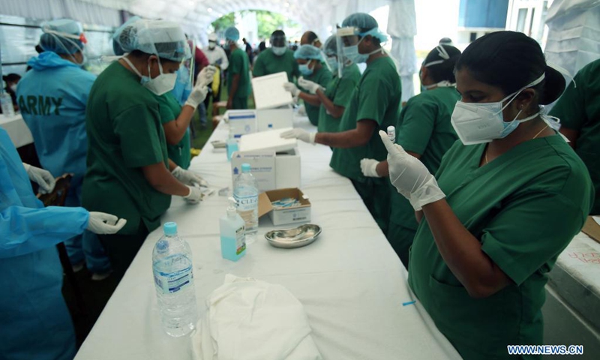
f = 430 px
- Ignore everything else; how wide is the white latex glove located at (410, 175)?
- Approx. 0.1 meters
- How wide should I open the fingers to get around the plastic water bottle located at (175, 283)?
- Approx. 0.1 meters
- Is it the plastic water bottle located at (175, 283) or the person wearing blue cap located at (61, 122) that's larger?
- The person wearing blue cap
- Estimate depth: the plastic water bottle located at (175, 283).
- Approx. 1.1 meters
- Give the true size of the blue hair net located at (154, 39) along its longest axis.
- Approx. 0.3 meters
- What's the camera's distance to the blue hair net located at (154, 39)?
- Approx. 1.6 meters
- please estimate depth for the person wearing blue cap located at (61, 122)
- Approx. 2.2 meters
